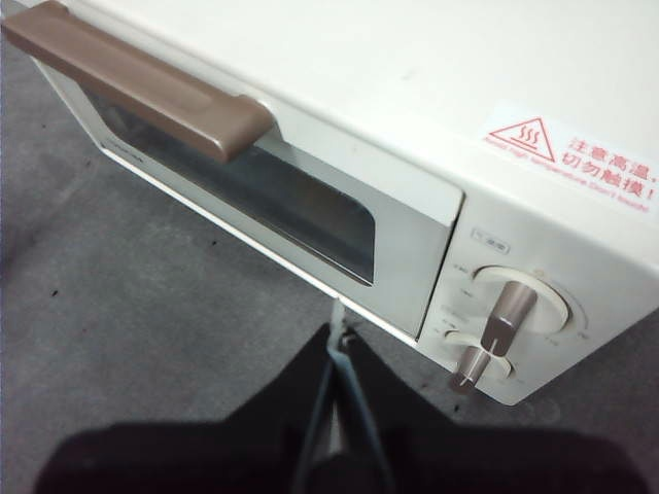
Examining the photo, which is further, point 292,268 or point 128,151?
point 128,151

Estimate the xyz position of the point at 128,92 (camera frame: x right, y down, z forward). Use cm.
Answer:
(-8.2, -6.0, 18.3)

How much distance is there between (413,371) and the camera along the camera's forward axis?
0.311 meters

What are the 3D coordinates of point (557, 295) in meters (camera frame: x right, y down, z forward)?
(0.074, 0.017, 0.158)

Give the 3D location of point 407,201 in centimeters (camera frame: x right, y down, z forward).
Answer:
(2.5, -1.6, 16.9)

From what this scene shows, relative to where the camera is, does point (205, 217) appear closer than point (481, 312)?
No

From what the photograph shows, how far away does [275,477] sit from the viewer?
0.054 m

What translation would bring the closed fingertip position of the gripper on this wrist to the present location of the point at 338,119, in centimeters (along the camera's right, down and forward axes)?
(0.0, -6.9, 2.6)

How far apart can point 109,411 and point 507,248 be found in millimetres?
276

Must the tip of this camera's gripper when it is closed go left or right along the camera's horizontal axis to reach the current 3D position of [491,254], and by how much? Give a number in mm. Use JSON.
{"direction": "right", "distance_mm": 54}

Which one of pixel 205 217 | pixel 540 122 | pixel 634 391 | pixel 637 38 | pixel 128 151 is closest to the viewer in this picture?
pixel 540 122

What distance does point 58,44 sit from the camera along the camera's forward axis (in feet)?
0.643

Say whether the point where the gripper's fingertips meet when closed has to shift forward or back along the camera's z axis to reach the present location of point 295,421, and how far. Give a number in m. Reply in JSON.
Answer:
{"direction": "back", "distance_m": 0.056}

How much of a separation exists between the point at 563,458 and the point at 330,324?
0.258ft

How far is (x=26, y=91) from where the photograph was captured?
1.494 feet

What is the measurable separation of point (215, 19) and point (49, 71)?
186 mm

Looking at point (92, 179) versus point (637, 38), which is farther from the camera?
point (92, 179)

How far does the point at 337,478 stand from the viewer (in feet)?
0.325

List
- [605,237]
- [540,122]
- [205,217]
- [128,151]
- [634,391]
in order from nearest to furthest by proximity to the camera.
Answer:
[605,237] < [540,122] < [634,391] < [128,151] < [205,217]

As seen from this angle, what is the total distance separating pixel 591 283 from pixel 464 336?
9.0 cm

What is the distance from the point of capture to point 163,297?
13.49 inches

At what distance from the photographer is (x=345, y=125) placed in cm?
15.9

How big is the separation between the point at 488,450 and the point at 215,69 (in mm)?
167

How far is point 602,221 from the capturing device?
13.2cm

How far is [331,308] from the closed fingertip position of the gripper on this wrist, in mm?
202

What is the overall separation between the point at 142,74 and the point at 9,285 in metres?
0.257

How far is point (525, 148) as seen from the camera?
0.479ft
